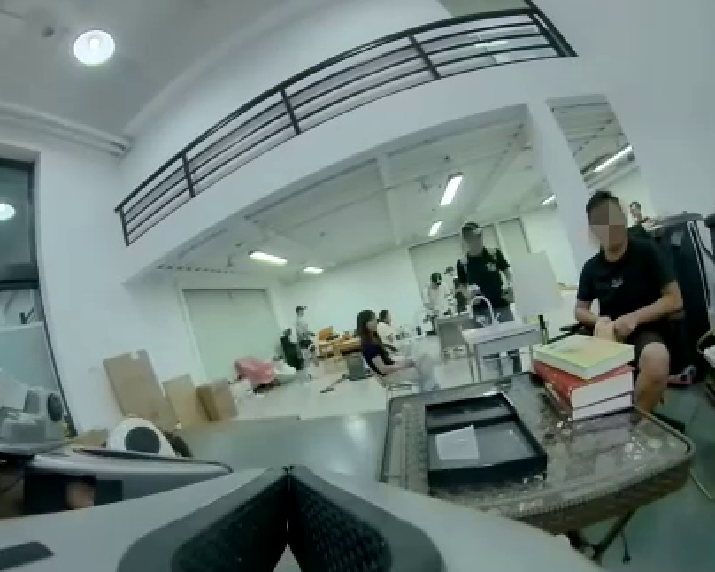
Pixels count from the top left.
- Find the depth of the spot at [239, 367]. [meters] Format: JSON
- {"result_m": 4.90}
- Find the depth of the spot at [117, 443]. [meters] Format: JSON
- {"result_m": 0.75}
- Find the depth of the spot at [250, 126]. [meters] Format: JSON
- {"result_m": 2.84}
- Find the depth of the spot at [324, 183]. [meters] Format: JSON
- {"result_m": 3.17}
